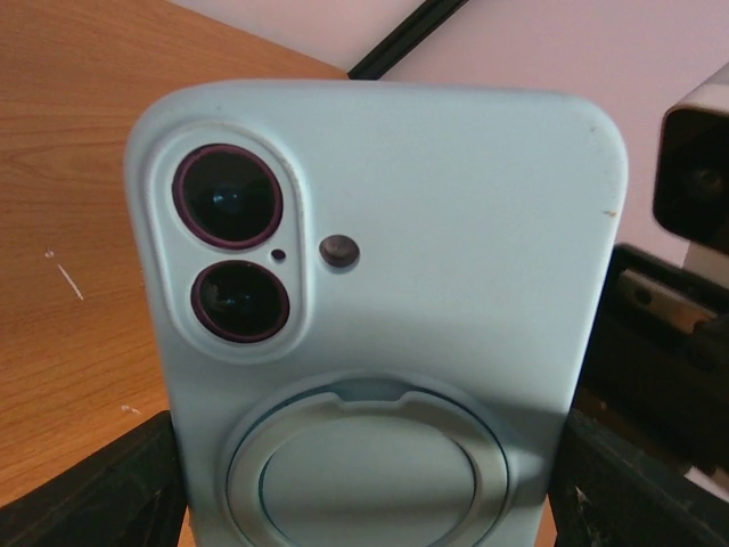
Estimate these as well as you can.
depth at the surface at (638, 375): 14.7 cm
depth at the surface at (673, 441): 14.3 cm
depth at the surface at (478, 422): 7.6 cm
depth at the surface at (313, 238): 6.5 cm
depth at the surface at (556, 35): 57.6 cm
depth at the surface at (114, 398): 24.4 cm
